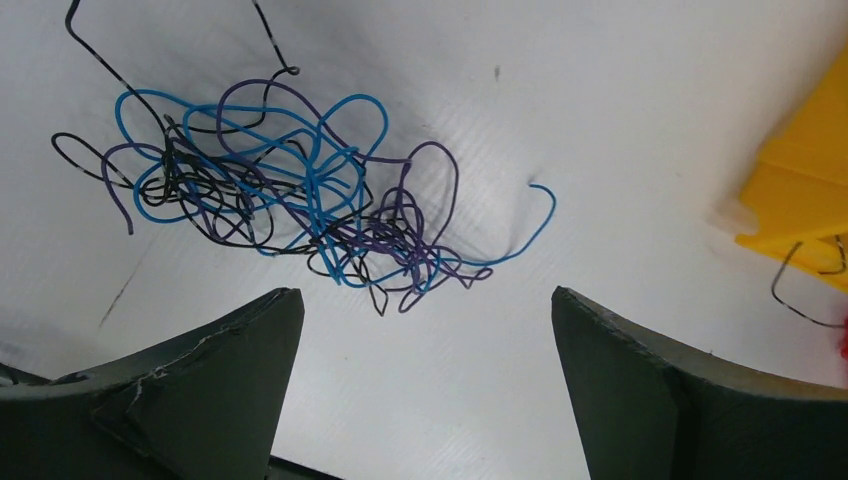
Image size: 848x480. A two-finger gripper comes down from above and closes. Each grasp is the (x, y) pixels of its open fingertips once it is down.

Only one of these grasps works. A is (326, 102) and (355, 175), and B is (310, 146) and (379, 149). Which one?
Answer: A

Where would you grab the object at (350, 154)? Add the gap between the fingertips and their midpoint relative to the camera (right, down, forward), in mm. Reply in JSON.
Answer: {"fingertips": [[336, 179], [355, 115]], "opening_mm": 32, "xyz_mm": [-40, -45, 203]}

